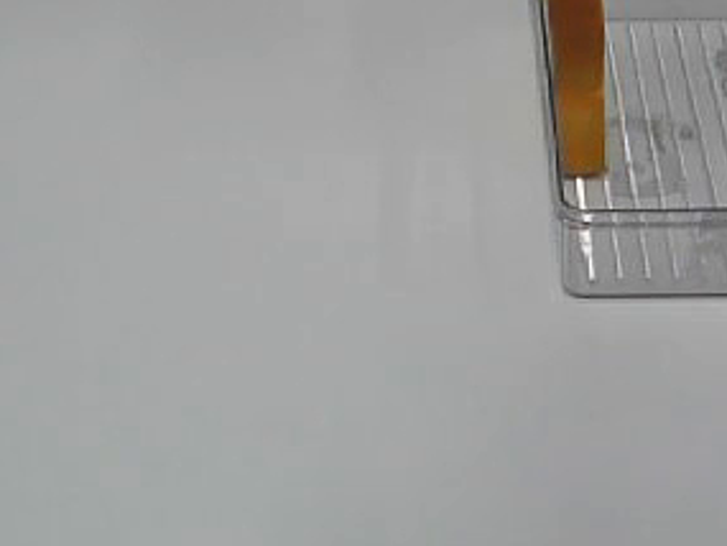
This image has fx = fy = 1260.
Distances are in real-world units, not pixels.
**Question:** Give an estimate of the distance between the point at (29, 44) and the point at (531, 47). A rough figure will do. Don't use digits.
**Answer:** Two hundred twenty-nine millimetres.

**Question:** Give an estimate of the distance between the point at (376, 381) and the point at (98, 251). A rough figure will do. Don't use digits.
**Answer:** One hundred twenty-seven millimetres.

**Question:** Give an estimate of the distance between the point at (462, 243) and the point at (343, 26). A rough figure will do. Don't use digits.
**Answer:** One hundred fifty-two millimetres.

